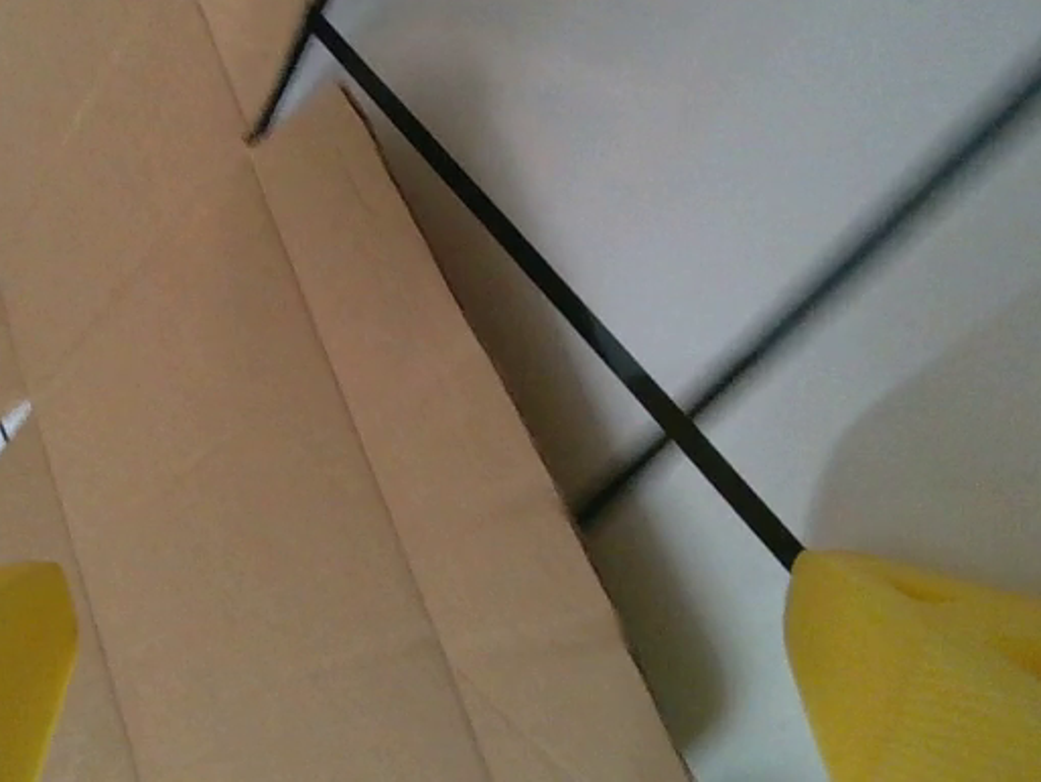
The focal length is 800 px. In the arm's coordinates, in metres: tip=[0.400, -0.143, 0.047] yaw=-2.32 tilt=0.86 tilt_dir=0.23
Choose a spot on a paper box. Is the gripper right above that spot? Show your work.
Paper box: pixel (226, 417)
Where the gripper would land: (593, 526)
Gap right in the picture ≈ -0.095 m
Gap up in the picture ≈ 0.006 m
Picture right, in the arm's axes = (cos(yaw), sin(yaw)) = (cos(-2.32), sin(-2.32)) = (-0.681, -0.732)
Picture up, in the arm's axes = (-sin(yaw), cos(yaw)) = (0.732, -0.681)
Move = gap right × picture right + gap up × picture up = -0.095 × (-0.681, -0.732) + 0.006 × (0.732, -0.681) = (0.069, 0.065) m
New position = tip + move = (0.400, -0.143) + (0.069, 0.065) = (0.469, -0.078) m
Distance to move = √(0.069² + 0.065²) = 0.095 m
Lined up (within 0.02 m)? 0.095 ≥ 0.02, so no
